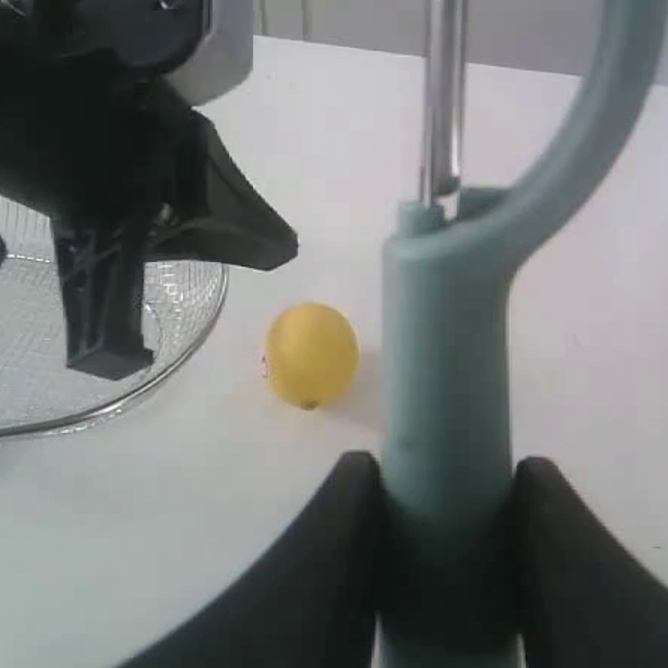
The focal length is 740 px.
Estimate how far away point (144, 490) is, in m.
0.418
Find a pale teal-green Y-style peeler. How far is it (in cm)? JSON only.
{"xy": [450, 646], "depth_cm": 10.2}
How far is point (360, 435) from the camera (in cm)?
45.4
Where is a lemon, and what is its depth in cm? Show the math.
Position in the image: (310, 342)
Endpoints: (310, 303), (310, 409)
Apparent size = 409 − 303 = 106 px
Actual size ≈ 6.4 cm
Distance = focal length × actual size ÷ apparent size = 740 × 6.4 ÷ 106 = 44.7 cm
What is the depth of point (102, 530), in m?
0.402
